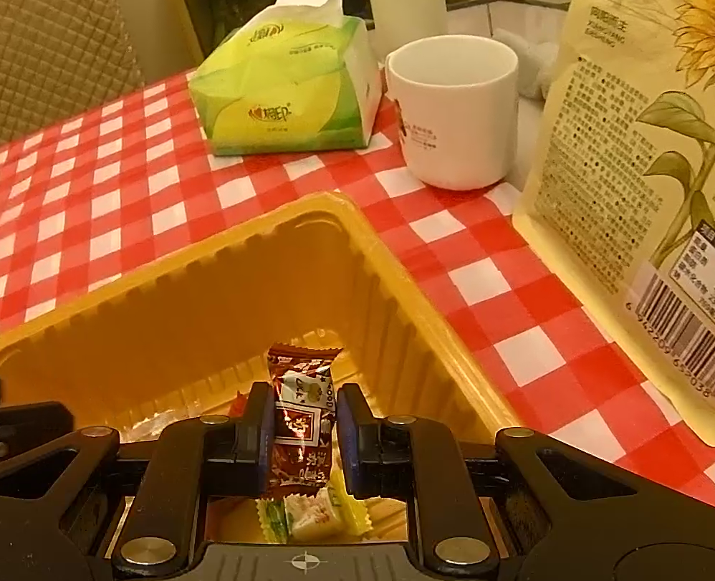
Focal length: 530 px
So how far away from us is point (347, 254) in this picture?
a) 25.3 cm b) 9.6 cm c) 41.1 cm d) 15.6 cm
a) 25.3 cm

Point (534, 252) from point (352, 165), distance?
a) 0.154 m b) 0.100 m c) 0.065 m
a) 0.154 m

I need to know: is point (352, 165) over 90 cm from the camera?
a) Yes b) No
b) No

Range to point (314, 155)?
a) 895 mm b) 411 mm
b) 411 mm

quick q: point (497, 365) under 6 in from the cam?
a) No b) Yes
a) No

